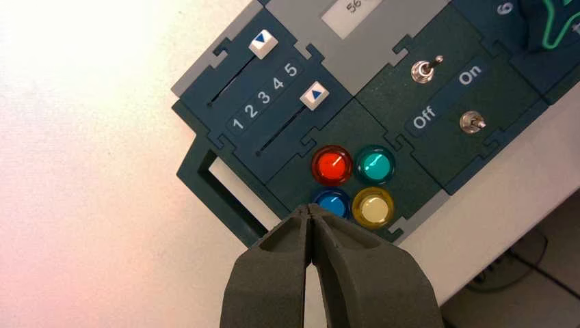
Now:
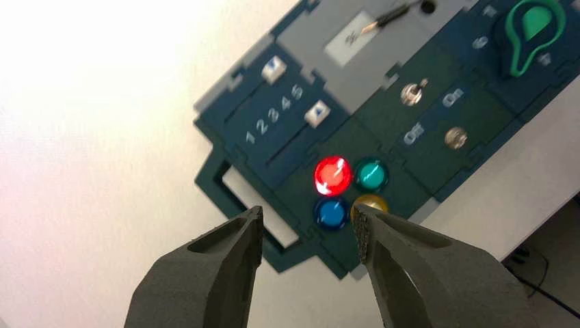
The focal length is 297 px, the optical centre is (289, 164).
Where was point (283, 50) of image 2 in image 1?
[273, 21]
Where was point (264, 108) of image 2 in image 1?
[253, 90]
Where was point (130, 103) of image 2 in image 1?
[102, 83]
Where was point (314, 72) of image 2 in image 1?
[309, 47]
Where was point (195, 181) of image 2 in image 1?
[177, 174]
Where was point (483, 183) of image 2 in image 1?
[493, 167]
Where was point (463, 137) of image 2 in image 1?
[479, 121]
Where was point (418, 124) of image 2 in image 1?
[428, 108]
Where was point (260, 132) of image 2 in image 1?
[249, 118]
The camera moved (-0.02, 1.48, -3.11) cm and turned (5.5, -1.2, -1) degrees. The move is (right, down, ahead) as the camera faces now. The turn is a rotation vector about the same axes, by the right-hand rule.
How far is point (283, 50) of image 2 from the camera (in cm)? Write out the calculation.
In image 1: (273, 21)
Lens distortion: small
Corrected for the turn = (273, 21) rotated by (-5.5, 1.2, 1) degrees = (282, 55)
Parallax in y = 55 - 50 = 5 px, too small to triangulate
Depth ≈ 27.1 cm
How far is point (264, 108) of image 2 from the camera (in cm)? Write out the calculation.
In image 1: (253, 90)
Lens distortion: small
Corrected for the turn = (253, 90) rotated by (-5.5, 1.2, 1) degrees = (261, 119)
Parallax in y = 119 - 108 = 11 px
Pixels from centre = 119 - 164 = -45 px
Depth = (focal length · move down - pixels from centre · move ahead) / parallax = (297 · 1.48 - (-45) · (-3.11)) / 11 = (439.56 - 139.95) / 11 = 299.61 / 11 = 27.2 cm
